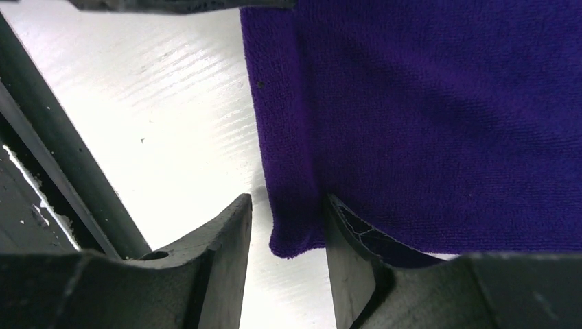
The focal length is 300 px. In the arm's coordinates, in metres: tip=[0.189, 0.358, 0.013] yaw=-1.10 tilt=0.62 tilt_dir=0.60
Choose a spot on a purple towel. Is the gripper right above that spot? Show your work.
Purple towel: pixel (425, 103)
Spot straight below the gripper: (286, 198)
Gap right in the image ≈ 0.062 m
Gap up in the image ≈ 0.048 m
Image right, in the arm's axes = (cos(yaw), sin(yaw)) = (cos(-1.10), sin(-1.10)) = (0.454, -0.891)
Image up, in the arm's axes = (-sin(yaw), cos(yaw)) = (0.891, 0.454)
Move = gap right × image right + gap up × image up = 0.062 × (0.454, -0.891) + 0.048 × (0.891, 0.454) = (0.071, -0.033) m
Target = tip + move = (0.189, 0.358) + (0.071, -0.033) = (0.260, 0.325) m
Length of the move = √(0.071² + (-0.033)²) = 0.078 m
Lined up (within 0.02 m)? 0.078 ≥ 0.02, so no
